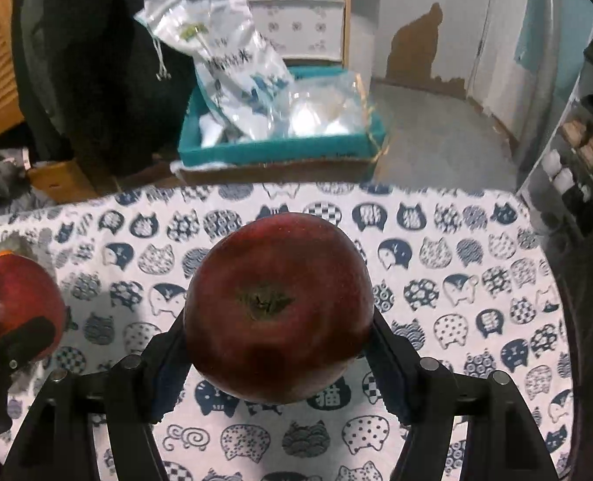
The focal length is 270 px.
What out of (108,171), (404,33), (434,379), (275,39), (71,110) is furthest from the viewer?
(404,33)

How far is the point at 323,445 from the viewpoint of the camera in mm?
177

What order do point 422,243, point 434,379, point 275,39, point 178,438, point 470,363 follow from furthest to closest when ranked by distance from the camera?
1. point 275,39
2. point 422,243
3. point 470,363
4. point 178,438
5. point 434,379

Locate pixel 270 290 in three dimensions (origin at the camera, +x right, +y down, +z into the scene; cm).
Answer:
(-0.8, 1.5, 8.2)

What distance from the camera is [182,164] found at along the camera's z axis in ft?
1.39

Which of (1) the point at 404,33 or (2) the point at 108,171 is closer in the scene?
(2) the point at 108,171

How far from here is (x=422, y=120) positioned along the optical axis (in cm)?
114.2

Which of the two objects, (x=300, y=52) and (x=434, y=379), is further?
(x=300, y=52)

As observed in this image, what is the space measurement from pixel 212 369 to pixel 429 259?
261 millimetres

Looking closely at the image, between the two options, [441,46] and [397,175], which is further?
[441,46]

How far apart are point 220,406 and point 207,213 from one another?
199mm

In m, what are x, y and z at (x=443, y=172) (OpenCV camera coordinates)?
(0.586, -0.268, 0.937)

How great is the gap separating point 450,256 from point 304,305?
260 millimetres

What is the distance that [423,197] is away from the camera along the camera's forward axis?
295 mm

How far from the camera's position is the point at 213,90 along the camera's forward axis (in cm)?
41.4

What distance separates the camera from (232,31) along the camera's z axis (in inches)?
15.33

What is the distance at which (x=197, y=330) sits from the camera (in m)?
0.08

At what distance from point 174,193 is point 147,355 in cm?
25.9

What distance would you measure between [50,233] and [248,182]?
1.136 ft

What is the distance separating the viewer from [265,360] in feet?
0.25

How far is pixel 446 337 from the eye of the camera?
0.23 metres

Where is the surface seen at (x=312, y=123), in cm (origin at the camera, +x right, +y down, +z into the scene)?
(2.9, -20.0, 43.0)

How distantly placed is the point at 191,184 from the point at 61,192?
2.317 feet
